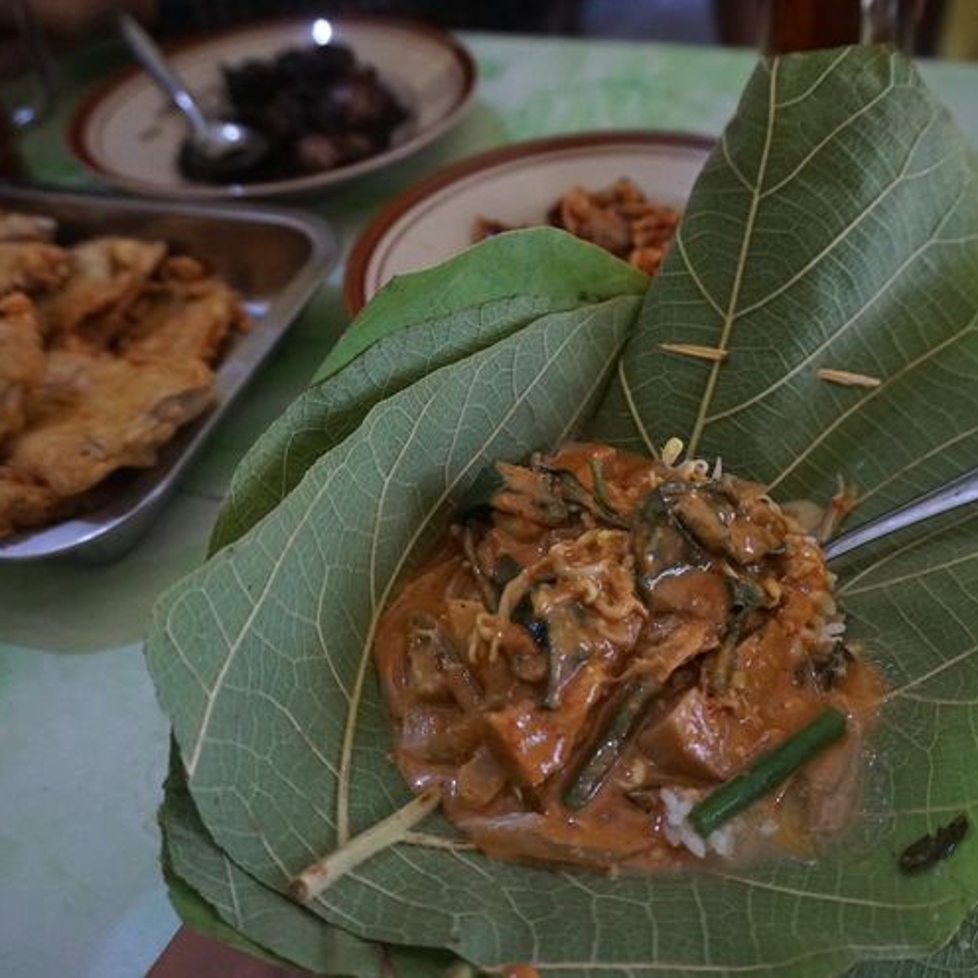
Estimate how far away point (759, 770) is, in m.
0.273
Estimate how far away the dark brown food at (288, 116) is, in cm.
57.5
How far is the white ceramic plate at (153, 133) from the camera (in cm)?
60.6
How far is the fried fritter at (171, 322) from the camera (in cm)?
46.4
